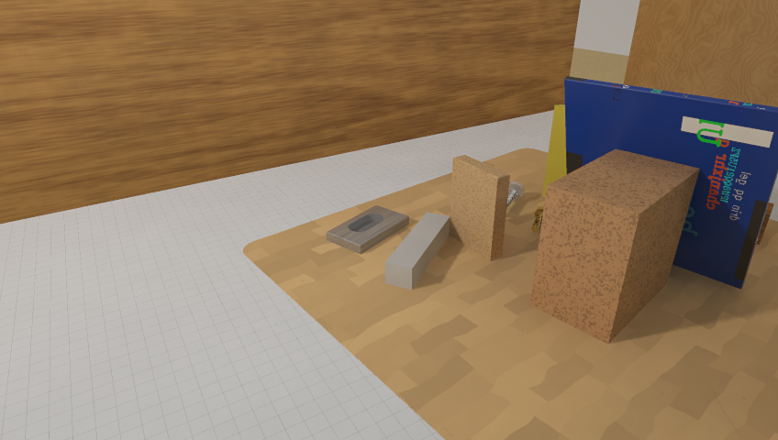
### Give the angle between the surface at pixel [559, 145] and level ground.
90 deg

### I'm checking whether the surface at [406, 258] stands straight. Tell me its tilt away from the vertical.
90 deg

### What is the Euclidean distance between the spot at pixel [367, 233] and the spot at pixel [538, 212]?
158 millimeters

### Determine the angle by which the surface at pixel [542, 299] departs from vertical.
0 deg

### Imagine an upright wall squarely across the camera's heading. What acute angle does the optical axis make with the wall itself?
63 deg

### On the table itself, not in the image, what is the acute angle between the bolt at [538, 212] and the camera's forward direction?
25 deg

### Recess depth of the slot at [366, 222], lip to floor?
7 millimeters

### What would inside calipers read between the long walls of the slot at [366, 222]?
19 millimeters

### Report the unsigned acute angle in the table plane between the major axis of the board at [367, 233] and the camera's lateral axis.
52 deg

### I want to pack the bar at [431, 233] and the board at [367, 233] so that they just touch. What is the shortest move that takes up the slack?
19 millimeters

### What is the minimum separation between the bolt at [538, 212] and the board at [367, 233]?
107 millimeters

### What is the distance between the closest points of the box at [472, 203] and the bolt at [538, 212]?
48 millimeters

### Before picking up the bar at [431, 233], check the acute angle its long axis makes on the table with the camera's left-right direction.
66 deg

